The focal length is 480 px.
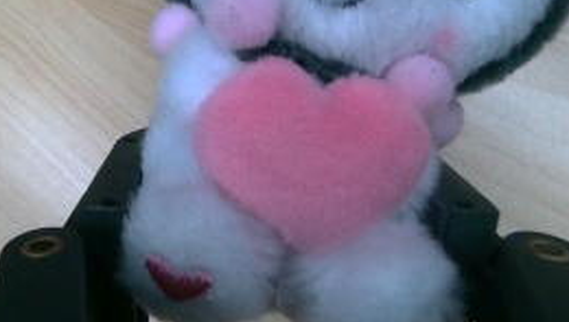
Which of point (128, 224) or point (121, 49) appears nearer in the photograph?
point (128, 224)

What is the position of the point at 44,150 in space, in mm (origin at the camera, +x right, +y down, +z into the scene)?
(-101, -5, 189)

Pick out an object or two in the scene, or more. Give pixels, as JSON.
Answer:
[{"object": "pink heart", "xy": [311, 150]}]

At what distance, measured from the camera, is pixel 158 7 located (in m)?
0.190

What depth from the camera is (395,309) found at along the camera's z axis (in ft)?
0.223

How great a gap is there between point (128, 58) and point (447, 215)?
0.152 m

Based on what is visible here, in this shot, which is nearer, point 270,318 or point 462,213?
point 462,213

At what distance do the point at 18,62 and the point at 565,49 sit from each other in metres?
0.216

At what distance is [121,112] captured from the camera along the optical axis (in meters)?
0.189

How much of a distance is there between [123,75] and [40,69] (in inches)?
1.49

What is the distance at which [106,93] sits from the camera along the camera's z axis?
190mm

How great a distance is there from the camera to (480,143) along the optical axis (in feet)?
0.601

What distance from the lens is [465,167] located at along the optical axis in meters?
0.183

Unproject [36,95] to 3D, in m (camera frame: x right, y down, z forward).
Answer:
(-0.106, -0.028, 0.191)

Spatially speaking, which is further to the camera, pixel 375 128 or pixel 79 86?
pixel 79 86

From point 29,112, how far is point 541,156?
20.1 cm

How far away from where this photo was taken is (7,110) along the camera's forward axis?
19.1cm

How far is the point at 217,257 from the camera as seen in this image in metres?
0.067
